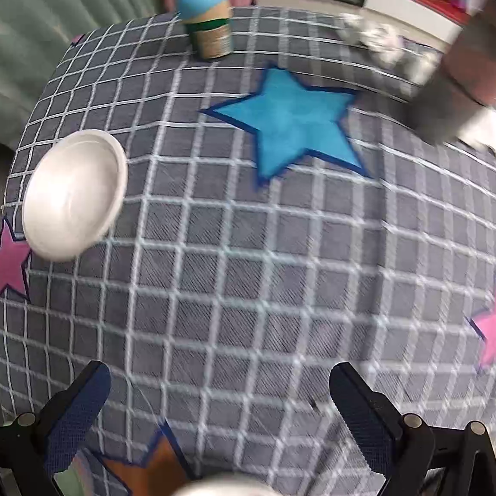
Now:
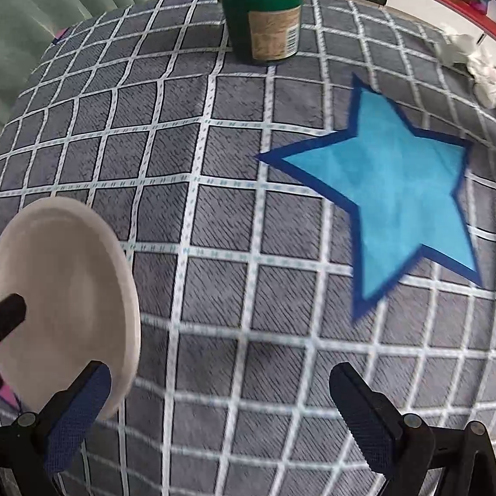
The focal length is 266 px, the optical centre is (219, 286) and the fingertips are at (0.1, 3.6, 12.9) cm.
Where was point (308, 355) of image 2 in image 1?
[226, 213]
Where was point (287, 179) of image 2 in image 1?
[216, 120]
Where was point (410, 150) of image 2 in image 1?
[300, 98]
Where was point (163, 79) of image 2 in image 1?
[150, 72]
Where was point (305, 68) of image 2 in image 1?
[235, 60]
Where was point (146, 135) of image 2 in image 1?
[138, 104]
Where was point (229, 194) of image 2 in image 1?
[183, 130]
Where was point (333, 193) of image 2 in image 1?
[243, 125]
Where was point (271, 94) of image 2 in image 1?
[212, 77]
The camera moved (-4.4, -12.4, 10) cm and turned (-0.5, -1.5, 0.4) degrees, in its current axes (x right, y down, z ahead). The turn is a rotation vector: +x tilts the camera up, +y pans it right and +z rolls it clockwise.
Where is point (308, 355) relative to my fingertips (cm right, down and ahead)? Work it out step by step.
In image 1: (226, 213)
Lens distortion: small
With the camera's turn undone = (226, 213) rotated by (0.5, 1.5, -0.4) degrees = (232, 210)
Parallax in y = 210 − 355 = -145 px
Pixels from centre = 210 − 286 = -76 px
Depth = (focal length × move down − pixels from centre × move ahead) / parallax = (266 × (-12.4) − (-76) × 10) / (-145) = (-3298.4 − (-760)) / (-145) = -2538.4 / (-145) = 17.5 cm
Right of the camera ≈ 6.3 cm
Down from the camera ≈ 4.9 cm
Offset = (right, down, depth) − fingertips = (6.3, 4.9, 17.5) − (0.1, 3.6, 12.9) = (6.2, 1.3, 4.6) cm
Would closing now pinch that exact spot? no
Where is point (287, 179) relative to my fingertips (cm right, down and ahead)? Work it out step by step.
In image 1: (216, 120)
Lens distortion: too large to triangulate
Depth ≈ 16.1 cm
Right of the camera ≈ 4.5 cm
Down from the camera ≈ -7.0 cm
Offset = (right, down, depth) − fingertips = (4.5, -7.0, 16.1) − (0.1, 3.6, 12.9) = (4.4, -10.6, 3.2) cm
Would closing now pinch that exact spot? no
